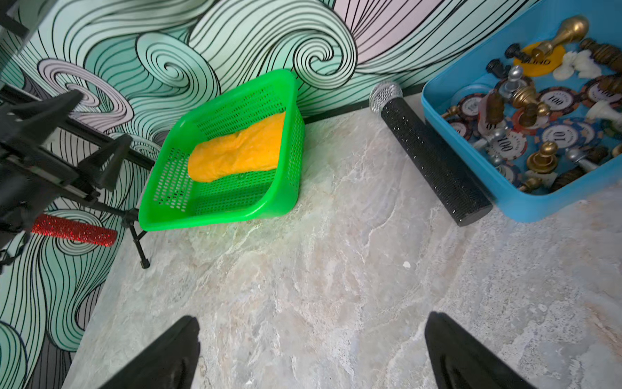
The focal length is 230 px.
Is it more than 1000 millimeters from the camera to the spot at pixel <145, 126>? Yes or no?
no
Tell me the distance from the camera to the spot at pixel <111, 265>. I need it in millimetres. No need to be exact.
approx. 688 millimeters
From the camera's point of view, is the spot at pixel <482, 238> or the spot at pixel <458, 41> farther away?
the spot at pixel <458, 41>
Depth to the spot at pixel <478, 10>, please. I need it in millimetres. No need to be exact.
approx. 304 millimeters
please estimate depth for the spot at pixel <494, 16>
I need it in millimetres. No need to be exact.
approx. 307 millimeters
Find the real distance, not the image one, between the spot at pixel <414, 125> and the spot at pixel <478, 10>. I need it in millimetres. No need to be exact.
approx. 156 millimeters
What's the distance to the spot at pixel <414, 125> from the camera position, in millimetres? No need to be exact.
approx. 309 millimeters
